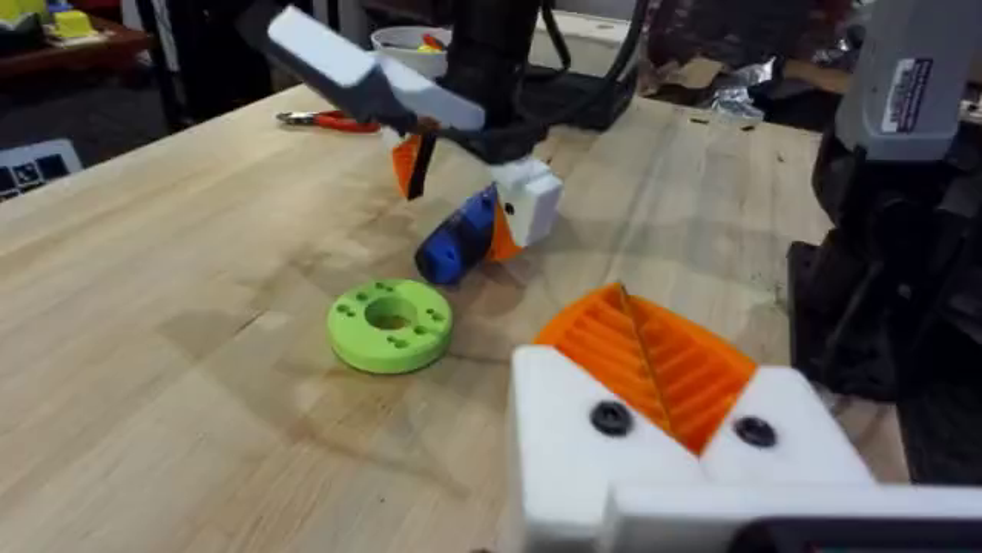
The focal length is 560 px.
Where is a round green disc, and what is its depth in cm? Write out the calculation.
Position in the image: (390, 321)
Edge pixels: (327, 327), (450, 327)
Size in pixels = 450 − 327 = 123 px
Real size ≈ 8.4 cm
Distance = focal length × real size / size in pixels = 560 × 8.4 / 123 = 38.2 cm
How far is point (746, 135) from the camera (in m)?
0.81
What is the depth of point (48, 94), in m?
2.98
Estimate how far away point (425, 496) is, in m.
0.31
